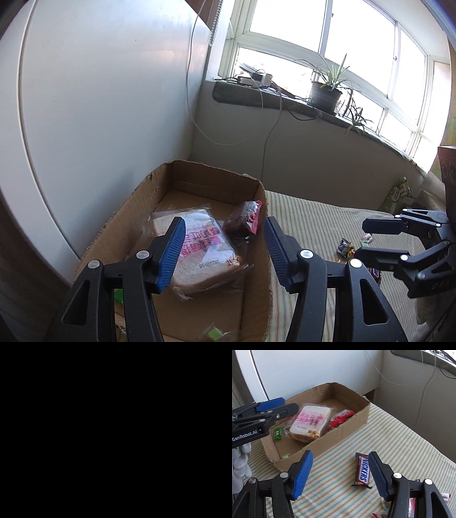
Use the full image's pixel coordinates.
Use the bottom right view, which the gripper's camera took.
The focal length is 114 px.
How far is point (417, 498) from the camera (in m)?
0.056
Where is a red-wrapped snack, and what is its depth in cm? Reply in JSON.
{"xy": [341, 418], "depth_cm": 23.3}
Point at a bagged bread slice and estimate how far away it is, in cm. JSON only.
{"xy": [310, 423], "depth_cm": 25.2}
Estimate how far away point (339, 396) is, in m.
0.357
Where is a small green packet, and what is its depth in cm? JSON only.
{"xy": [278, 434], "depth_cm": 26.9}
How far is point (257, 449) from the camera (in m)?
0.248
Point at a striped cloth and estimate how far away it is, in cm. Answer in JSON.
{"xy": [403, 455], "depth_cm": 22.6}
